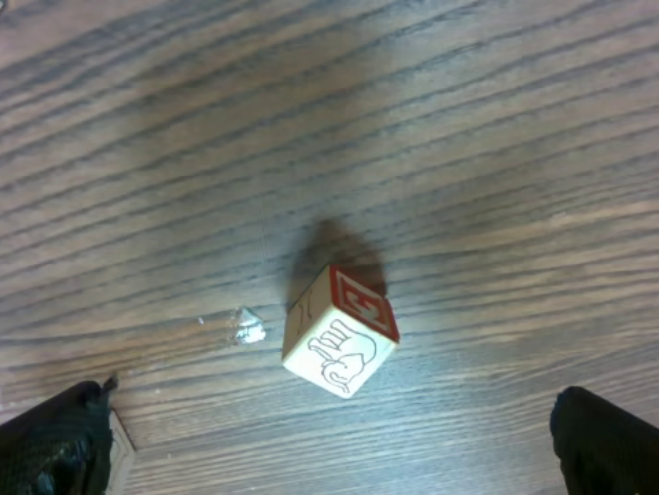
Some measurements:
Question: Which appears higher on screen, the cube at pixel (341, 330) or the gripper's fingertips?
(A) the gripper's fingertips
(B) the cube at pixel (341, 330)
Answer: B

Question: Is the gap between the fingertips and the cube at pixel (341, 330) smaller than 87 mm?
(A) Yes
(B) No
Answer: A

